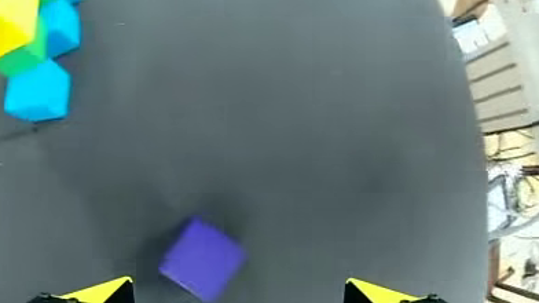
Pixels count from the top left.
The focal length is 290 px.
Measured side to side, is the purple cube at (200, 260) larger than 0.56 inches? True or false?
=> true
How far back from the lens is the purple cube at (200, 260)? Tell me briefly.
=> About 5 inches from the camera.
